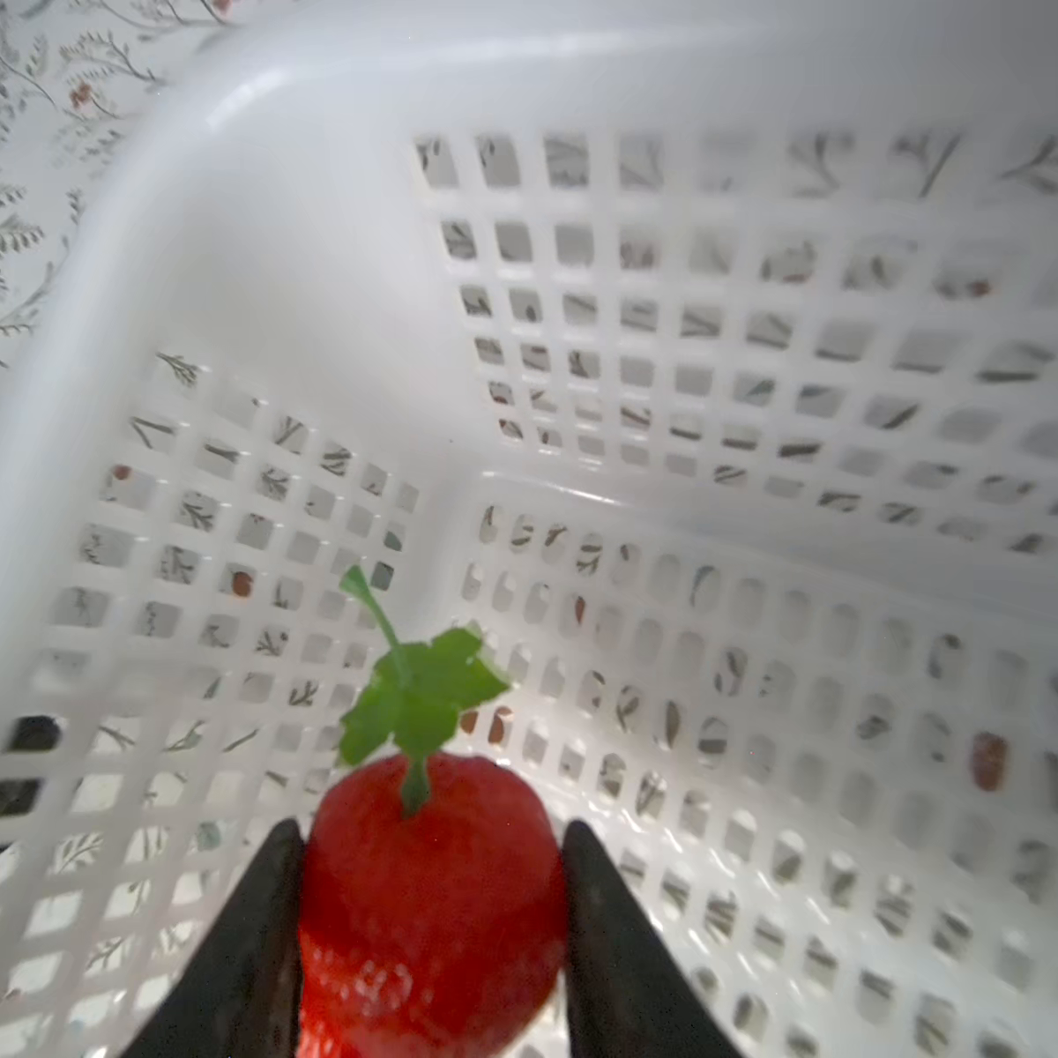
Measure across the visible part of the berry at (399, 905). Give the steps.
Physical size ≈ 3.6 cm
Opposite edges: (300, 905), (567, 905)
Size in the image = 567 - 300 = 267 px
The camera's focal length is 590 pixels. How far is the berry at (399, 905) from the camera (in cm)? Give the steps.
Depth = focal length * physical size / size in the image = 590 * 3.6 / 267 = 8.0 cm
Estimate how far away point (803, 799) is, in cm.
13.0
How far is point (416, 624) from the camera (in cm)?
17.3
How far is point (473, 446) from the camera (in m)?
0.171
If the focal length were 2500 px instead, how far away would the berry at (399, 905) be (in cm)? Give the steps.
Depth = focal length * physical size / size in the image = 2500 * 3.6 / 267 = 33.7 cm
